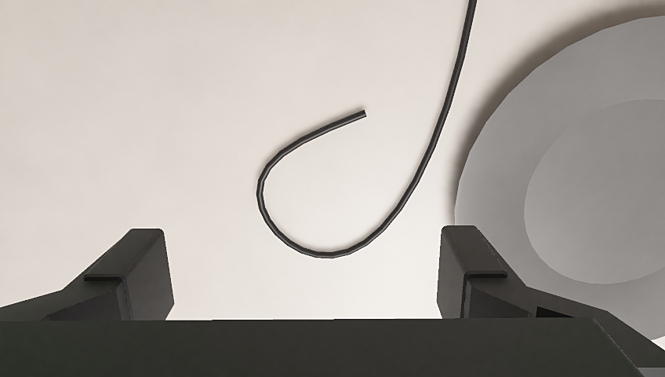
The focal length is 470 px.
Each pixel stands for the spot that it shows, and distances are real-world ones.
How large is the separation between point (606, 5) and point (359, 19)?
0.150m

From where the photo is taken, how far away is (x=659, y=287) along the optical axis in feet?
1.154

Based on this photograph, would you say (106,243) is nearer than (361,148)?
No

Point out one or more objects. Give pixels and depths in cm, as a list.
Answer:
- plate [581, 175]: 32.2 cm

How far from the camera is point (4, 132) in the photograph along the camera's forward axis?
0.313 metres

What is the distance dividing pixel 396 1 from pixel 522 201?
0.525 feet

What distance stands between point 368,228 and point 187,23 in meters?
0.181

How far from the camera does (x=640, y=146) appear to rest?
0.315 meters

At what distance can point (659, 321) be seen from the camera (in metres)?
0.357

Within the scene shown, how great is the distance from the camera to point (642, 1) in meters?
0.285

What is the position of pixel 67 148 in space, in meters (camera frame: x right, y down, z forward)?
(-0.179, -0.027, 0.317)

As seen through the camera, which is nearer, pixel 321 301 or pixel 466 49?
pixel 466 49

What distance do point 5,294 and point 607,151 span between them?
448 mm

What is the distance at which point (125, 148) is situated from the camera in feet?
1.042

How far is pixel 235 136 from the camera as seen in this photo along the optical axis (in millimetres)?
315

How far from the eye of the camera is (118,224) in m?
0.338

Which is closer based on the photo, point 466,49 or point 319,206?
point 466,49

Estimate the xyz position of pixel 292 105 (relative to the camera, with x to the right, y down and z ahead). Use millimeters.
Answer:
(-26, -54, 307)
